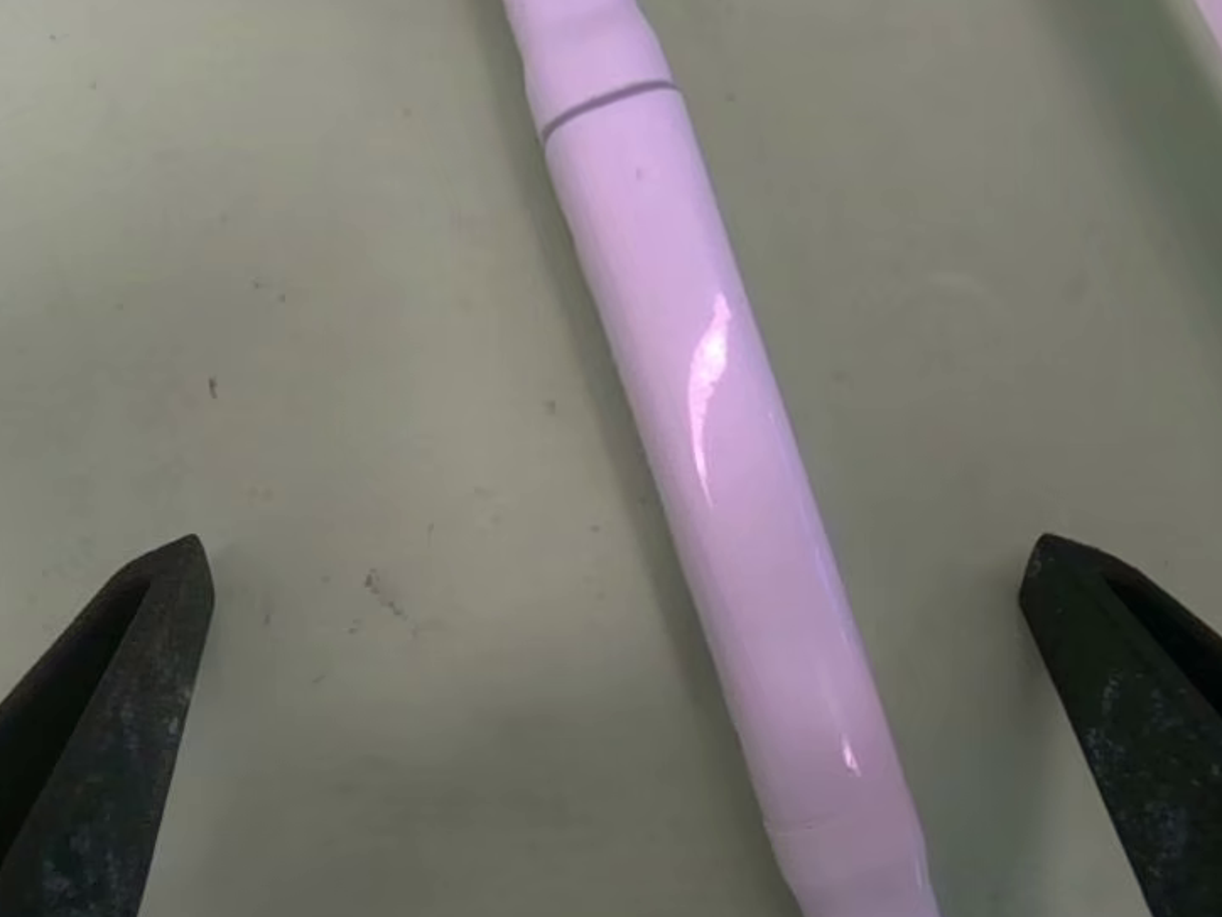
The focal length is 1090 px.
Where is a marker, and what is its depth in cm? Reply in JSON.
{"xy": [630, 176], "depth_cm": 11.4}
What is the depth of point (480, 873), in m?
0.13
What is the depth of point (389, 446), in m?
0.13
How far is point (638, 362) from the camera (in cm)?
11.6
